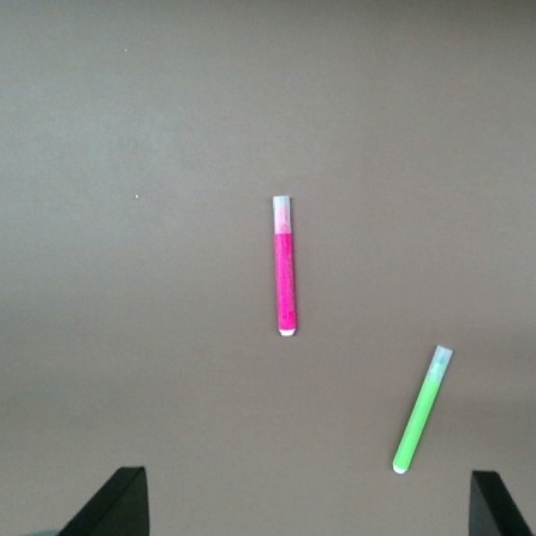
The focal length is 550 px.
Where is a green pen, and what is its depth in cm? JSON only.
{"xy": [443, 354], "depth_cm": 52.2}
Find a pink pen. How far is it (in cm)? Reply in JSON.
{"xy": [280, 204], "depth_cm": 51.4}
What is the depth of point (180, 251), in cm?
52.7
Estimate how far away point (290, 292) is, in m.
0.521
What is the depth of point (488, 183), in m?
0.511
